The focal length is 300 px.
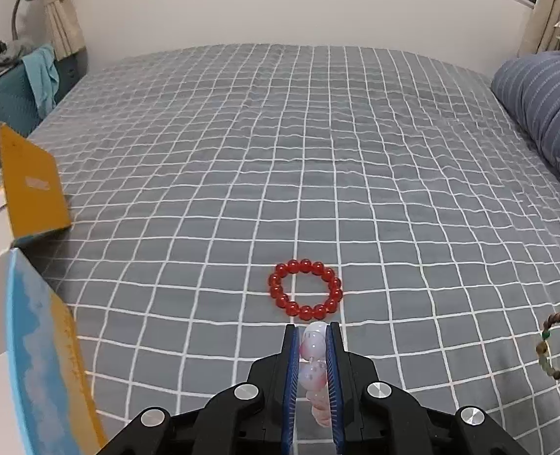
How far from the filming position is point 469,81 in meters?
0.758

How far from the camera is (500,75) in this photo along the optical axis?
0.667 meters

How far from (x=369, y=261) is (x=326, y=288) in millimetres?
64

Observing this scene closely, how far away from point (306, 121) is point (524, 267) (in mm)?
471

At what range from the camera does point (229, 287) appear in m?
0.308

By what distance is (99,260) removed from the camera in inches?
13.36

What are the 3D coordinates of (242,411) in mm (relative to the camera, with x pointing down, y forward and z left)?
(45, 64, 10)

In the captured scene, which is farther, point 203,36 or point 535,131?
point 203,36

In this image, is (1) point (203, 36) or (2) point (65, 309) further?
(1) point (203, 36)

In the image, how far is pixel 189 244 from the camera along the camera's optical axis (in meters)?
0.352

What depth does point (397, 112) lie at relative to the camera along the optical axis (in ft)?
2.094

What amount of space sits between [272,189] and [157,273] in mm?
199

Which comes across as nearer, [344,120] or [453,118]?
[344,120]

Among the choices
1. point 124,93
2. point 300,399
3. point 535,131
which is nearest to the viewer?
point 300,399

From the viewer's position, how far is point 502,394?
0.652ft

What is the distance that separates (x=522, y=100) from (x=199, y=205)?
85.5cm

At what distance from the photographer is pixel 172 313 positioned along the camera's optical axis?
0.283 m

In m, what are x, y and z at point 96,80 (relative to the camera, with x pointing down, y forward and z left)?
(-0.536, 0.830, 0.654)

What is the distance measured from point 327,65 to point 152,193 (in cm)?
62.0

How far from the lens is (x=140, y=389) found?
0.732ft

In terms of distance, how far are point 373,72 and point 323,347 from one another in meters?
0.835

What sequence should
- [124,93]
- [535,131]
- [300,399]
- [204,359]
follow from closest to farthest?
[300,399], [204,359], [535,131], [124,93]

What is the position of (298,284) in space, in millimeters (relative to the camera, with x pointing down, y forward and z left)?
(59, 310, -19)
